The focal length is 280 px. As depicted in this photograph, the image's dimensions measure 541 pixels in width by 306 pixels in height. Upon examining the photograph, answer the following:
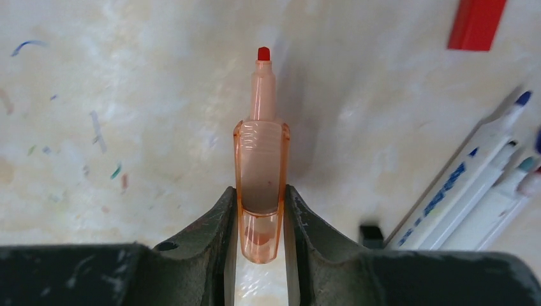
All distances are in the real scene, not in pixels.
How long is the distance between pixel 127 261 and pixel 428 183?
0.154 metres

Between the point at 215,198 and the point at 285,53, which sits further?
the point at 215,198

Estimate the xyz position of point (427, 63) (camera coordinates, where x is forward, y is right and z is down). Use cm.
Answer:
(12.7, 7.3, -4.3)

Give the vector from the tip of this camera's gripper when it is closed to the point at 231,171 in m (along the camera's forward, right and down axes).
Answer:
(0.008, -0.018, -0.011)

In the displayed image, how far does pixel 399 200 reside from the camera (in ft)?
0.503

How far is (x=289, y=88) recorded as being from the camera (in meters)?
0.138

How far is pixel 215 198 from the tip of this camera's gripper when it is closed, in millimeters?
33

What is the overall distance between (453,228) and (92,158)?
0.684 feet

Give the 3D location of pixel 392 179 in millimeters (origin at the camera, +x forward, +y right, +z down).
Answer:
(149, 66, 13)

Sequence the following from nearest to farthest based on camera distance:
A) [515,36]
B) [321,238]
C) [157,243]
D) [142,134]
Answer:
[321,238], [515,36], [142,134], [157,243]

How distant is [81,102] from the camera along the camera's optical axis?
0.497ft

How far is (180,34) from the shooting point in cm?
13.4

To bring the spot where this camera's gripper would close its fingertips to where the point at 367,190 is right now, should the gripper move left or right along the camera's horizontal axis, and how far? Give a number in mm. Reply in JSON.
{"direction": "right", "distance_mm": 58}

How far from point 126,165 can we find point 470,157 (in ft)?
0.613

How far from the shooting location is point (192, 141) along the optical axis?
15.3cm

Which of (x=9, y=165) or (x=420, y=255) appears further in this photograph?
(x=9, y=165)

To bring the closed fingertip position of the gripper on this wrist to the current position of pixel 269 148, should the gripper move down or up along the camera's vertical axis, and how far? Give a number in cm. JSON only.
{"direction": "up", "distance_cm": 2.4}

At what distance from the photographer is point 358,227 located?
0.162 m

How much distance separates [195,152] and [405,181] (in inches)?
4.60

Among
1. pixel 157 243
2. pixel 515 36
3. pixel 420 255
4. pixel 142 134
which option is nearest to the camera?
pixel 420 255

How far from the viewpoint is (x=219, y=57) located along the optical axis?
13.6 centimetres

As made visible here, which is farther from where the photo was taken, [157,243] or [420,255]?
[157,243]

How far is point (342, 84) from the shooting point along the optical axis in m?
0.134

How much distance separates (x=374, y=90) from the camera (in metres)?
0.134

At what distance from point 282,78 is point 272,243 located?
3.46 inches

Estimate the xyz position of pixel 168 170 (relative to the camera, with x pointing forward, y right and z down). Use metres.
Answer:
(0.162, -0.060, 0.009)

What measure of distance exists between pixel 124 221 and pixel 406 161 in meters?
0.175
